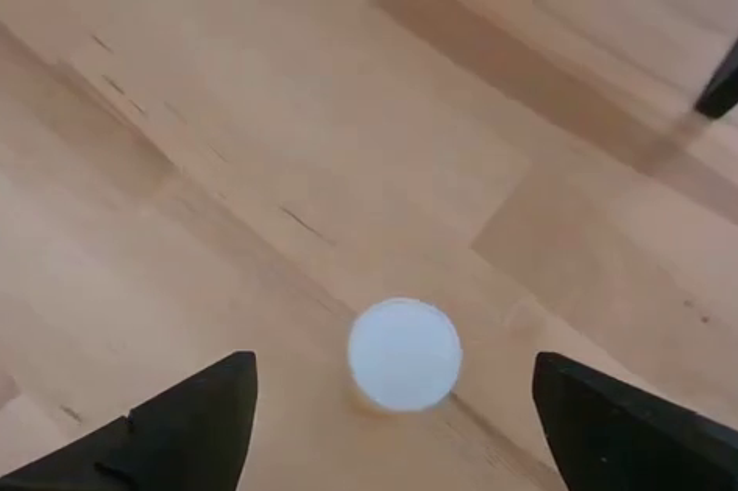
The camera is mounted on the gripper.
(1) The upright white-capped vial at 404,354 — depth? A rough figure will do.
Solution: Estimated at 0.11 metres.
